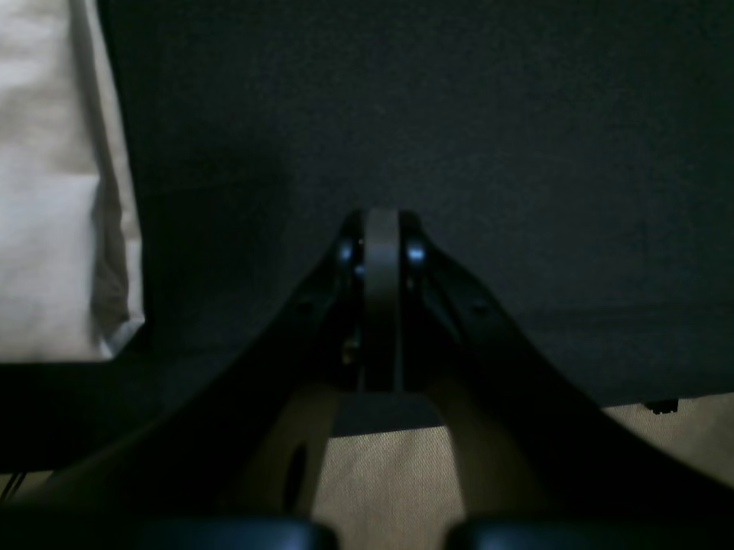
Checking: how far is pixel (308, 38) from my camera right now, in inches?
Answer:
Estimated at 6.8 in.
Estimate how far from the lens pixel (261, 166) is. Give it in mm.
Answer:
It's roughly 182 mm from the lens.
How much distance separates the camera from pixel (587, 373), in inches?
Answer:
That's 8.5 in.
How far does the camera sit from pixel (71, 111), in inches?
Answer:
Pixel (71, 111) sits about 6.7 in away.
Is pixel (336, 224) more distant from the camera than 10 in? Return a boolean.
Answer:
False
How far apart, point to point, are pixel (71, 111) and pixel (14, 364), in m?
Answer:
That's roughly 0.111 m.
